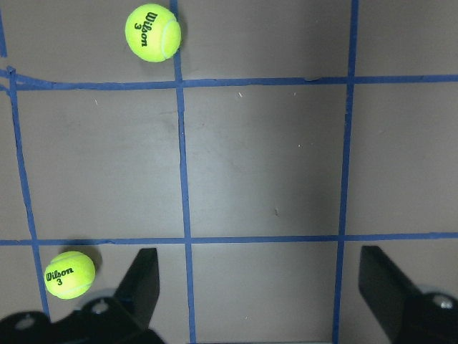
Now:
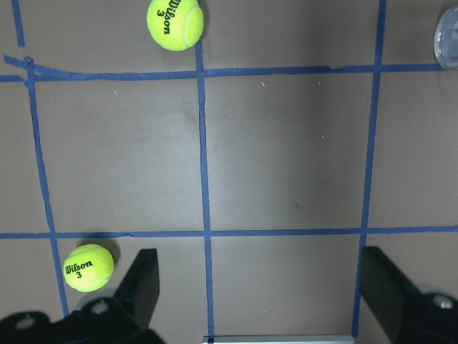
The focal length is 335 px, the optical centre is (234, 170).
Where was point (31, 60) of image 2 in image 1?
[13, 70]
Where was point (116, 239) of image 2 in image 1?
[97, 246]
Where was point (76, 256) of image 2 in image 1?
[57, 263]
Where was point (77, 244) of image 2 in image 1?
[59, 251]
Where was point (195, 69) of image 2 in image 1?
[173, 79]
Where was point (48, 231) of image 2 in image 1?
[30, 238]
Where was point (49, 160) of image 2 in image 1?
[30, 168]
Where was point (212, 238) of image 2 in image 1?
[192, 245]
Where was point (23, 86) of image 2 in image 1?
[5, 95]
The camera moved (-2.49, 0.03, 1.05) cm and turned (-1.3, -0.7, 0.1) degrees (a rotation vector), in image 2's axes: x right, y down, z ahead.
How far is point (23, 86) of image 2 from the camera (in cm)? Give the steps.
Match in image 1: (5, 95)
Lens distortion: small
With the camera's turn undone = (5, 95) rotated by (1.3, 0.7, -0.1) degrees = (10, 88)
Parallax in x = 10 - 23 = -13 px
Pixels from centre = 10 - 234 = -224 px
Depth = (focal length * move right - pixels from centre * move ahead) / parallax = (335 * (-2.49) - (-224) * 1.05) / (-13) = (-834.15 - (-235.2)) / (-13) = -598.95 / (-13) = 46.1 cm
